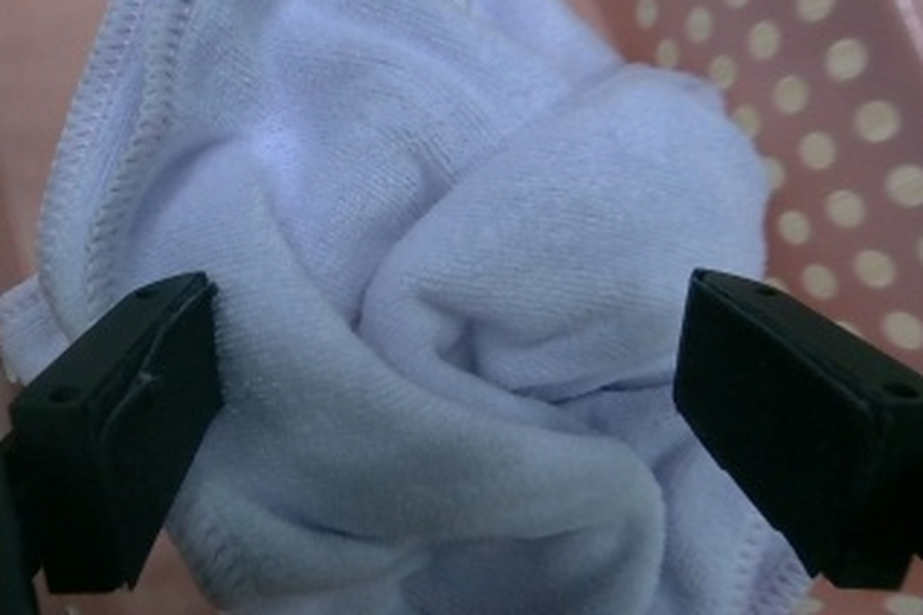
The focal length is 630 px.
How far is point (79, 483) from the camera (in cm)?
6.6
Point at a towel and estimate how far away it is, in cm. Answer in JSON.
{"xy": [454, 210], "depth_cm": 14.1}
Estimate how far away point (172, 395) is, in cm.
8.6
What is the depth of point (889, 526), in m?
0.07
